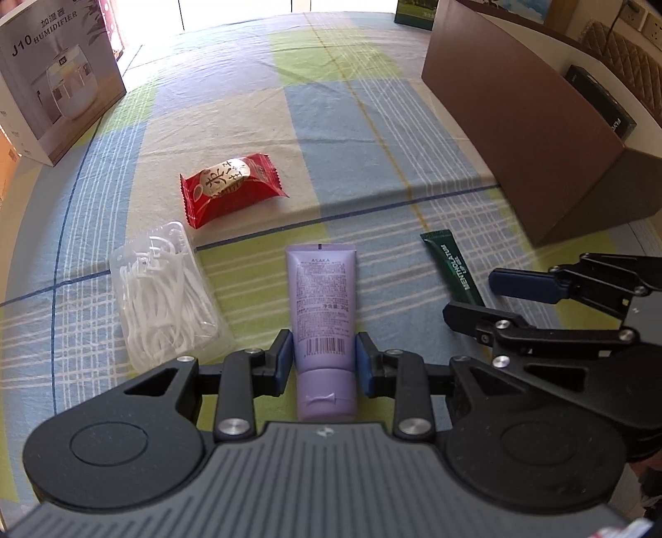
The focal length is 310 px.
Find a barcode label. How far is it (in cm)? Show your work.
Pixel: (325, 345)
Opposite edges: (306, 346), (344, 345)
Apparent size = sqrt((344 - 306)^2 + (346 - 345)^2) = 38 px
Actual size ≈ 1.8 cm
Depth = focal length * actual size / apparent size = 310 * 1.8 / 38 = 14.7 cm
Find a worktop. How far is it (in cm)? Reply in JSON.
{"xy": [372, 124], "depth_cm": 26.4}
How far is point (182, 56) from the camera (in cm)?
33.2
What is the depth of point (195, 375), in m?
0.088
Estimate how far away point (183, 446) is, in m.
0.050
